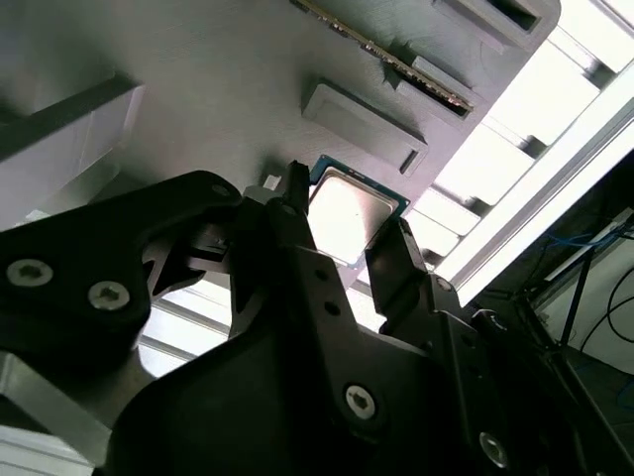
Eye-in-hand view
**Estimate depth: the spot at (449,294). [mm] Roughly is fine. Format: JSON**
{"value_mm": 118}

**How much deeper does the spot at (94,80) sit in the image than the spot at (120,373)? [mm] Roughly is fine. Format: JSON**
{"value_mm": 108}

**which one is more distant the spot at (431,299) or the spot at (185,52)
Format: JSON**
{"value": "spot at (185,52)"}

